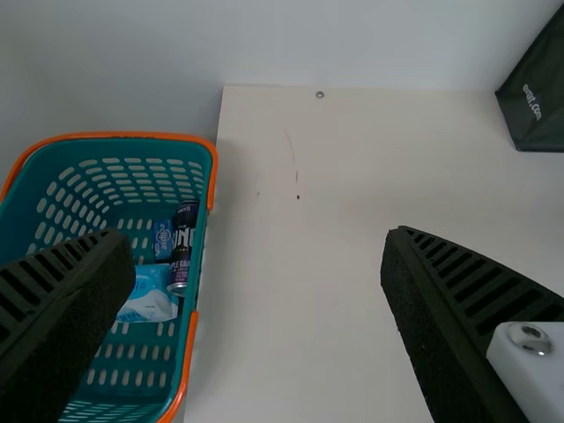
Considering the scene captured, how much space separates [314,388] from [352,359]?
5.5 centimetres

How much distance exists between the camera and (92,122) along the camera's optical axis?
68.3 centimetres

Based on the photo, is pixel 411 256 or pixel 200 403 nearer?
pixel 411 256

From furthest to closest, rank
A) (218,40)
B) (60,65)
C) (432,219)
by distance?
1. (60,65)
2. (218,40)
3. (432,219)

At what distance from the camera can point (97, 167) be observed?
1.792 feet

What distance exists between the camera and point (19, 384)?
6.4 cm

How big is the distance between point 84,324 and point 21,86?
0.669 metres

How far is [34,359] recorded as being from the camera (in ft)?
0.219

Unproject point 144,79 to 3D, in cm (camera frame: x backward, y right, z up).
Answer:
(-59.0, -23.8, 21.8)

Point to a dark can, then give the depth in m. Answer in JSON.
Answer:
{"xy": [181, 251], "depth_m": 0.546}

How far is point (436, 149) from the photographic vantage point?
546 mm

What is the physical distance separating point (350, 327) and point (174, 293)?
281mm

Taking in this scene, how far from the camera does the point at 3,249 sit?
1.371ft

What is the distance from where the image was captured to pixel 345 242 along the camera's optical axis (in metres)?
0.471

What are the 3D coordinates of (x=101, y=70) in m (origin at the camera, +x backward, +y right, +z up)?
(-0.575, -0.304, 0.228)

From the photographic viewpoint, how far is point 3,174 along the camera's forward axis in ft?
1.859

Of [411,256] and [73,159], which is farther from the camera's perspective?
[73,159]

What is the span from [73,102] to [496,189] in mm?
744
